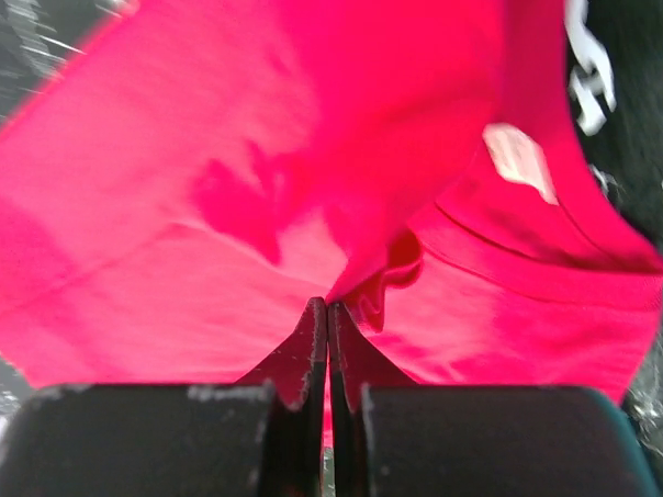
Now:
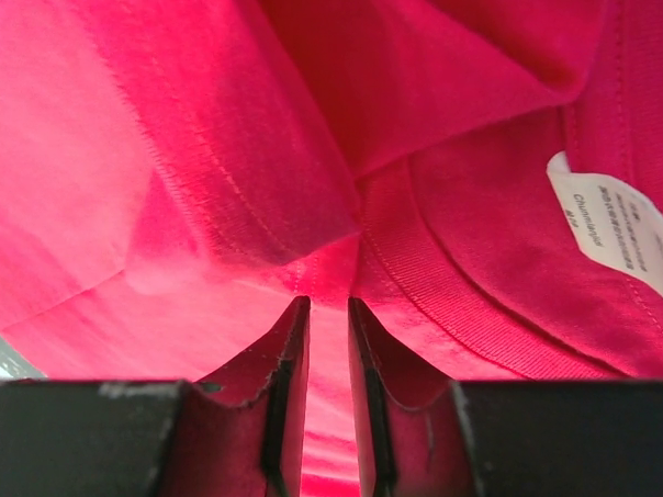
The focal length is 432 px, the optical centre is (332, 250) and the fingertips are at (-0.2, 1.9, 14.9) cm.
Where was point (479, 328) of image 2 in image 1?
[449, 244]
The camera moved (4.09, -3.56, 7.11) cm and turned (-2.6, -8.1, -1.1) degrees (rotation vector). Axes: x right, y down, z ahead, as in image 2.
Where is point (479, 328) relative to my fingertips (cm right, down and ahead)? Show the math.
In image 1: (449, 244)
Lens distortion: small
Without the rotation = (449, 244) rotated by (2.6, 8.1, 1.1) degrees = (518, 227)
Shift in y = 227 - 328 = -101 px
Pixels from centre = 227 - 250 = -23 px
Depth = (focal length * move down - pixels from centre * move ahead) / shift = (432 * (-3.56) - (-23) * 7.11) / (-101) = (-1537.92 - (-163.53)) / (-101) = -1374.39 / (-101) = 13.6 cm
Right of the camera = (x - centre x) * depth / focal length = (479 - 332) * 13.6 / 432 = 4.6 cm
Down from the camera = (y - centre y) * depth / focal length = (328 - 250) * 13.6 / 432 = 2.5 cm
Offset = (right, down, depth) - fingertips = (4.6, 2.5, 13.6) - (-0.2, 1.9, 14.9) = (4.8, 0.6, -1.3) cm
Between the fingers? maybe
